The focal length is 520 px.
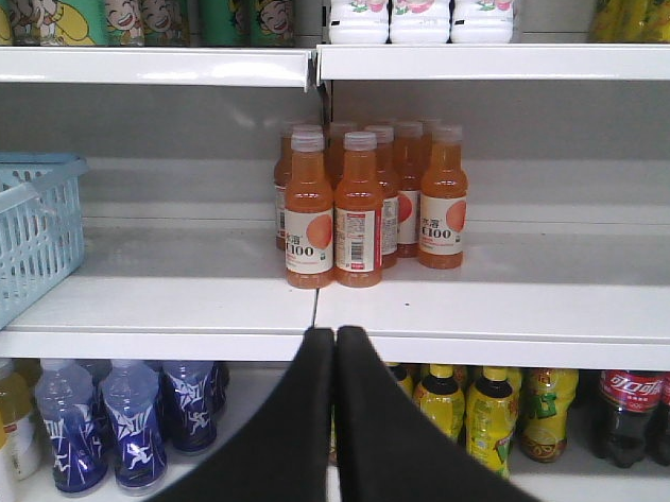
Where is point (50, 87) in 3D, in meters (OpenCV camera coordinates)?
(-0.453, -0.261, 0.832)

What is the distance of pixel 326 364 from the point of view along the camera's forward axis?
3.82 inches

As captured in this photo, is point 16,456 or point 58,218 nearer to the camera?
point 58,218

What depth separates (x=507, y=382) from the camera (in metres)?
0.686

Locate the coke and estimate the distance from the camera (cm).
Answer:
(631, 415), 75.5 cm

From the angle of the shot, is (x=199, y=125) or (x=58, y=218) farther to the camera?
(x=199, y=125)

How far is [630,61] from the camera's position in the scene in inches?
17.95

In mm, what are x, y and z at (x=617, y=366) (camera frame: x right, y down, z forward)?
(302, 124, 572)

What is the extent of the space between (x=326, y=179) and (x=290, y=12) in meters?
0.258

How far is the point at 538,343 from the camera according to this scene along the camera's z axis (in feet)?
1.867

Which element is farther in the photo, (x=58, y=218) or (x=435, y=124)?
(x=435, y=124)

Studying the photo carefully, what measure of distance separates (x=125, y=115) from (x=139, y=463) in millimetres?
527

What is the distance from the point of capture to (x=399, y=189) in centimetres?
73.8

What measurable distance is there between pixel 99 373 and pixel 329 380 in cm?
73.3

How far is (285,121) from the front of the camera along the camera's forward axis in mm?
844

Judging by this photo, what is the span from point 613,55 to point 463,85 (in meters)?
0.361

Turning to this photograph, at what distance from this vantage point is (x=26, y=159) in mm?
728

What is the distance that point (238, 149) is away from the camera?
85.8 centimetres
